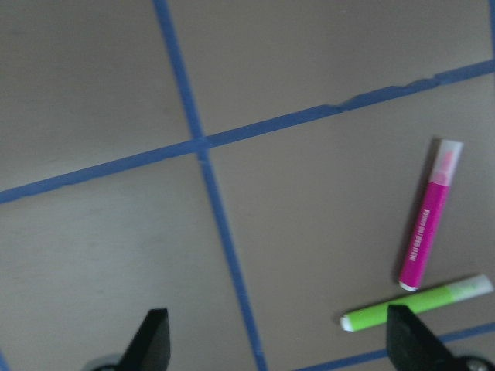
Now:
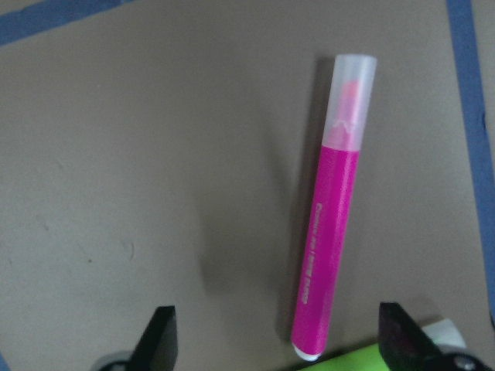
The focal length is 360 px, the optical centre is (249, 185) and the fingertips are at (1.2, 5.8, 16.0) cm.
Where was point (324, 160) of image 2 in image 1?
[430, 188]
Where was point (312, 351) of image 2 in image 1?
[413, 285]
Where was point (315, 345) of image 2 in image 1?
[415, 282]
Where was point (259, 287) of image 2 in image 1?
[385, 252]
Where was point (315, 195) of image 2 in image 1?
[423, 206]
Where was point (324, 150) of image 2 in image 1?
[431, 183]
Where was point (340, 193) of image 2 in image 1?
[438, 205]
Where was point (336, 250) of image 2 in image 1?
[432, 234]
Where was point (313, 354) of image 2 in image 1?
[413, 287]
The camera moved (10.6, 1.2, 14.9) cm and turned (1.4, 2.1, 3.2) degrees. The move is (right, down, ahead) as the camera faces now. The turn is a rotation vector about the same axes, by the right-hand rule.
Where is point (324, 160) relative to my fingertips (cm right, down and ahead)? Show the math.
In image 1: (430, 188)
Lens distortion: small
With the camera's turn undone = (430, 188) rotated by (-1.4, -2.1, -3.2) degrees = (414, 187)
Parallax in x = 414 − 324 = 90 px
Pixels from centre = 414 − 249 = 165 px
Depth = (focal length × move right − pixels from centre × move ahead) ÷ parallax = (360 × 10.6 − 165 × 14.9) ÷ 90 = (3816 − 2458.5) ÷ 90 = 1357.5 ÷ 90 = 15.1 cm
Right of the camera = (x − centre x) × depth ÷ focal length = (324 − 249) × 15.1 ÷ 360 = 3.1 cm
Down from the camera = (y − centre y) × depth ÷ focal length = (160 − 185) × 15.1 ÷ 360 = -1.0 cm
Offset = (right, down, depth) − fingertips = (3.1, -1.0, 15.1) − (1.2, 5.8, 16.0) = (1.9, -6.8, -0.9) cm
Is that point where the fingertips would close? no
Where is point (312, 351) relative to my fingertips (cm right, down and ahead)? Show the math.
In image 1: (413, 285)
Lens distortion: small
With the camera's turn undone = (413, 285) rotated by (-1.4, -2.1, -3.2) degrees = (404, 284)
Parallax in x = 404 − 312 = 92 px
Pixels from centre = 404 − 249 = 155 px
Depth = (focal length × move right − pixels from centre × move ahead) ÷ parallax = (360 × 10.6 − 155 × 14.9) ÷ 92 = (3816 − 2309.5) ÷ 92 = 1506.5 ÷ 92 = 16.4 cm
Right of the camera = (x − centre x) × depth ÷ focal length = (312 − 249) × 16.4 ÷ 360 = 2.9 cm
Down from the camera = (y − centre y) × depth ÷ focal length = (351 − 185) × 16.4 ÷ 360 = 7.6 cm
Offset = (right, down, depth) − fingertips = (2.9, 7.6, 16.4) − (1.2, 5.8, 16.0) = (1.7, 1.8, 0.4) cm
Is that point where the fingertips would close? no
